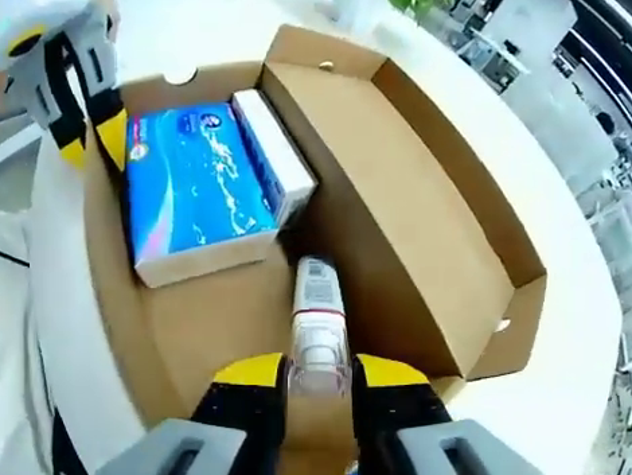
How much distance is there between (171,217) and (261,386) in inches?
4.87

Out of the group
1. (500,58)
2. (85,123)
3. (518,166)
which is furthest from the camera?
(500,58)

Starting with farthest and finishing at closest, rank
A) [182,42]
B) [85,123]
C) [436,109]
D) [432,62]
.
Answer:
[432,62], [182,42], [436,109], [85,123]

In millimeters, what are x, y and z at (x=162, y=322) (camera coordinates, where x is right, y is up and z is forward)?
(-113, -63, 180)

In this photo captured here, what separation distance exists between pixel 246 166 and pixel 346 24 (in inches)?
24.74

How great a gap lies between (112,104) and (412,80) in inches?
11.54

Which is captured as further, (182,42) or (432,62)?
(432,62)

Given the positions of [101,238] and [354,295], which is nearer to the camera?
[101,238]

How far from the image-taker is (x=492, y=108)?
65.5 cm

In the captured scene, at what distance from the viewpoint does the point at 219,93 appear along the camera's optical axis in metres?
0.217

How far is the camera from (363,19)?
555 mm

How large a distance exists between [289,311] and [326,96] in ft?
0.601

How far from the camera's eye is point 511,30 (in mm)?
2877

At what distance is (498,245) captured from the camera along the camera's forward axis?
23.7 cm

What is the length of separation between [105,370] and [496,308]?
0.310 metres

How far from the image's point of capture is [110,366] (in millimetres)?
155

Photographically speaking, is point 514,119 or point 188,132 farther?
point 514,119

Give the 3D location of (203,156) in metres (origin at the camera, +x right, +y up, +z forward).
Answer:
(-0.081, 0.058, 0.188)

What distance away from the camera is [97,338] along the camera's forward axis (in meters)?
0.160

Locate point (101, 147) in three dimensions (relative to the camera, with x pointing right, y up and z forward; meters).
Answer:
(-0.161, 0.066, 0.159)

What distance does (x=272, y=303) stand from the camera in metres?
0.215

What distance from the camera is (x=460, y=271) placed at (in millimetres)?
187

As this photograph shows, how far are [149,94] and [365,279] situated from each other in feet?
0.723
